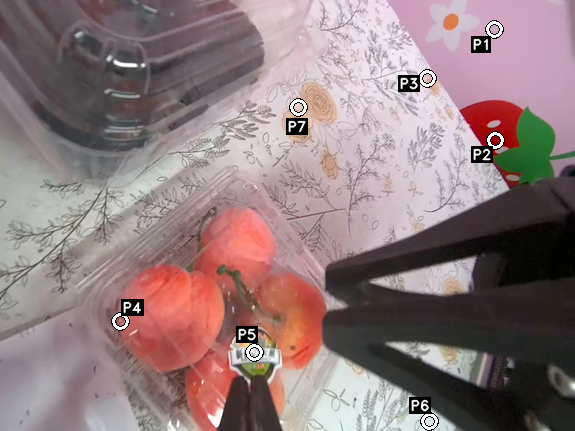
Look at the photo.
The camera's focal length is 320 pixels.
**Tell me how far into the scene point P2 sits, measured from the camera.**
47.1 centimetres

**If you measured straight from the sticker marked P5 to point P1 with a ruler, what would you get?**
47.3 centimetres

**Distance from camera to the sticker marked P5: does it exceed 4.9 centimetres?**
yep

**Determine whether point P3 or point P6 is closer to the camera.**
point P6

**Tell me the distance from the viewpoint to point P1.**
41.1 centimetres

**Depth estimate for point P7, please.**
25.1 centimetres

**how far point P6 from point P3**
34.8 centimetres

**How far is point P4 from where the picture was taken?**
12.0 centimetres

